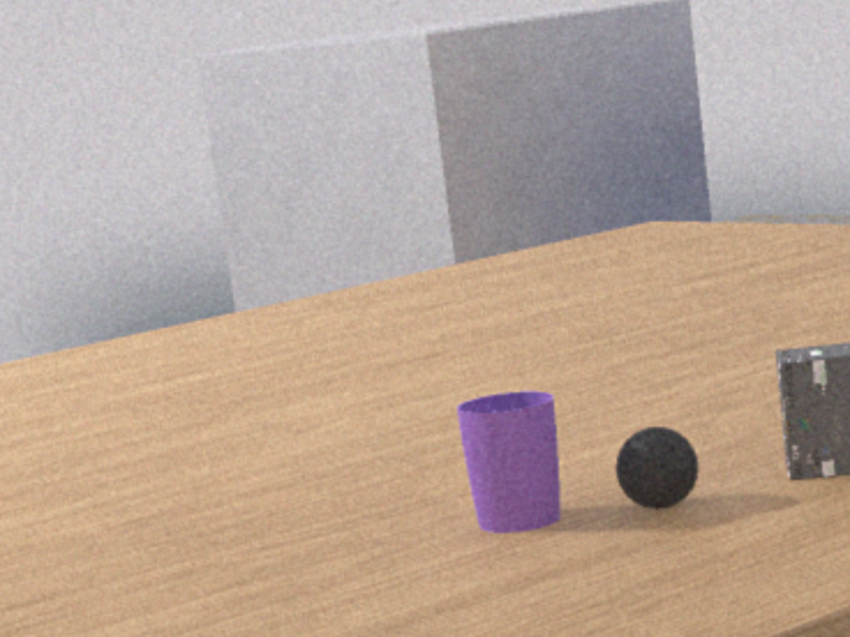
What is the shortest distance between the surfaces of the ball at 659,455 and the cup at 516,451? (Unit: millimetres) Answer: Around 30 mm.
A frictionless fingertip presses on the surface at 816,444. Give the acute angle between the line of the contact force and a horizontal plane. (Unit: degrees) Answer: Around 0 degrees.
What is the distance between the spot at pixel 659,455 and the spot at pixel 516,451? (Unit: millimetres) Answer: Around 73 mm.
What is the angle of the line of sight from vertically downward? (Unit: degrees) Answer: Around 82 degrees.
